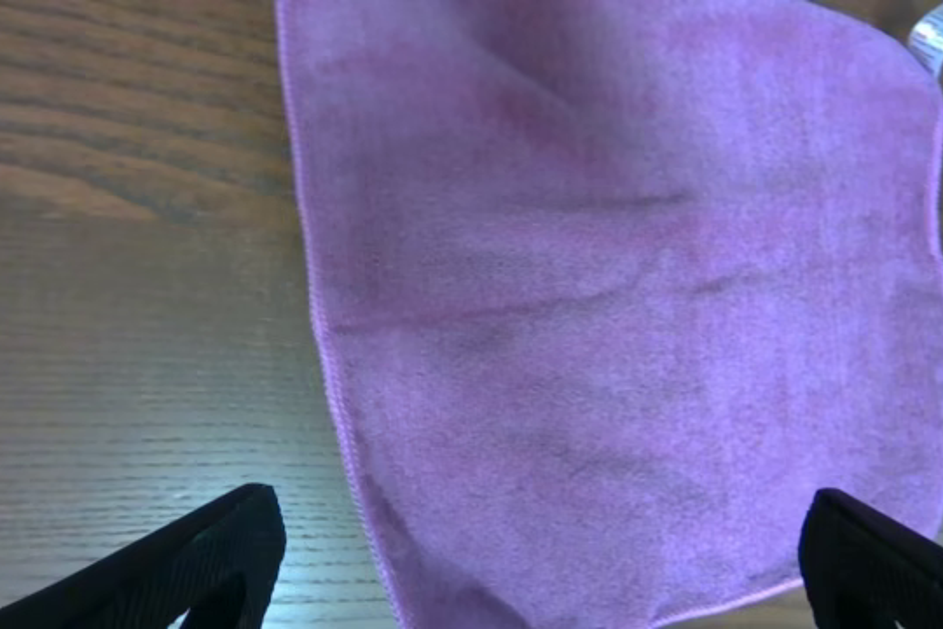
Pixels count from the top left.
Find the left/right offset of the cloth located at (638, 299) relative to the tips of the gripper.
(A) 0.046m left
(B) 0.046m right
=> (B) 0.046m right
Estimate the distance from the camera to the cloth located at (638, 299).
(A) 0.124m
(B) 0.256m
=> (B) 0.256m
